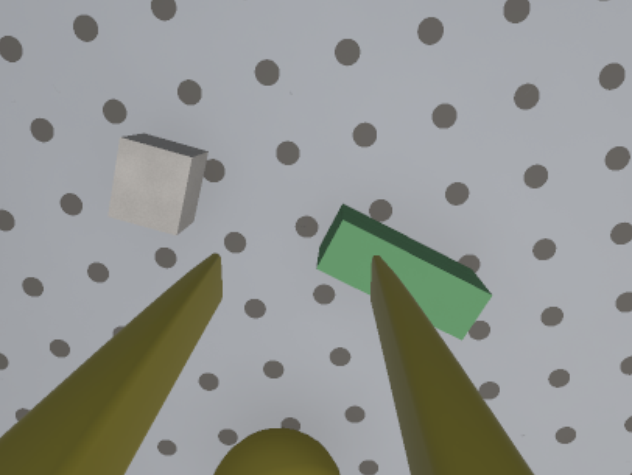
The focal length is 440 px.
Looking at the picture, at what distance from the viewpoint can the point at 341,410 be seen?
236 millimetres

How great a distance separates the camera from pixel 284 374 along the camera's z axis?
23.1 cm

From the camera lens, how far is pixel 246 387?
0.771 ft

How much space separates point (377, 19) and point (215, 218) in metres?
0.114

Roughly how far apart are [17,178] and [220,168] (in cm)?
9.6

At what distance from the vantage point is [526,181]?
0.640 ft

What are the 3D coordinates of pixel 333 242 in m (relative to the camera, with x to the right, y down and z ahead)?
(0.007, 0.002, 0.177)

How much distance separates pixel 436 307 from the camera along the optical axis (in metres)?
0.184

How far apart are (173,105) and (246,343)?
121 mm

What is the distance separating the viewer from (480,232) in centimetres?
20.3

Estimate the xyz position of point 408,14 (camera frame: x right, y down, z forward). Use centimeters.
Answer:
(3.8, -9.2, 17.7)

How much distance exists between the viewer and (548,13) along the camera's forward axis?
174mm

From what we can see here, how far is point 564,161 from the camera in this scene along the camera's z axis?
191mm
